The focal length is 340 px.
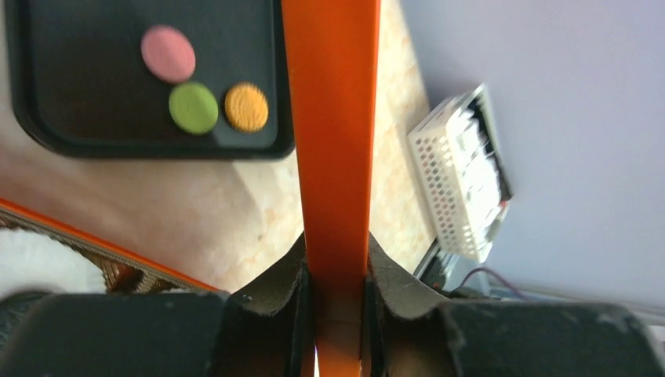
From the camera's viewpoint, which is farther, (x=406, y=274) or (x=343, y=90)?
(x=406, y=274)

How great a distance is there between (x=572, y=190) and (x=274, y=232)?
0.618m

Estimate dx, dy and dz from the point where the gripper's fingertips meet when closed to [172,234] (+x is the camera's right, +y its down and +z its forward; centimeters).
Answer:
(-15.1, 2.2, 15.8)

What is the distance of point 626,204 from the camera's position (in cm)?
63.2

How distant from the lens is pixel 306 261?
0.333 ft

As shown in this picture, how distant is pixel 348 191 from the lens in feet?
0.265

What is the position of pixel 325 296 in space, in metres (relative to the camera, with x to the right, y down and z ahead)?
(-0.004, 0.032, 0.101)

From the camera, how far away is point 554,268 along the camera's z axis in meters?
0.798

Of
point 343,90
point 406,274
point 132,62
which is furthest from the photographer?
point 132,62

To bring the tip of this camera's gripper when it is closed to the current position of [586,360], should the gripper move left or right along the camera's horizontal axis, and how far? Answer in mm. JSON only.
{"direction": "right", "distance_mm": 22}

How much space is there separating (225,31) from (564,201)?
0.710m

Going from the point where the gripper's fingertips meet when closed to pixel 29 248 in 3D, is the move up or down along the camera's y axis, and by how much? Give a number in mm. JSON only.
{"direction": "down", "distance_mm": 21}

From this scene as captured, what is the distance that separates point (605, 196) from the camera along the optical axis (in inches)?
25.44

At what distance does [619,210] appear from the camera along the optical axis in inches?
25.34

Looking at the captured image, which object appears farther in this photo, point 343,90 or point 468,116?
point 468,116

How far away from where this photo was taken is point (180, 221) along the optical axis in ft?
1.025

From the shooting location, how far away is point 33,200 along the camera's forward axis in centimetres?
23.6

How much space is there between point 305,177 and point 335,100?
0.020 metres

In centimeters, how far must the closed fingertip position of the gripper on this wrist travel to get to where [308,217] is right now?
6.5

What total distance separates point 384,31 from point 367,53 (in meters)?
0.555

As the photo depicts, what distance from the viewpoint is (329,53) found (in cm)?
6.3

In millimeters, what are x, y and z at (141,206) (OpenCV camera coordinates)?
(-168, 15, 288)

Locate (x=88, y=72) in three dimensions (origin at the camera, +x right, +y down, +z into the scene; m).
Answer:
(-0.193, -0.090, 0.259)

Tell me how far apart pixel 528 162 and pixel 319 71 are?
2.468 ft

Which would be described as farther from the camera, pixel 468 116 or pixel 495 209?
pixel 495 209

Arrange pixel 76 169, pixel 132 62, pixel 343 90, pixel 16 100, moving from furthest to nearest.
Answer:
pixel 132 62, pixel 76 169, pixel 16 100, pixel 343 90

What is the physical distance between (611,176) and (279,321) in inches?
30.02
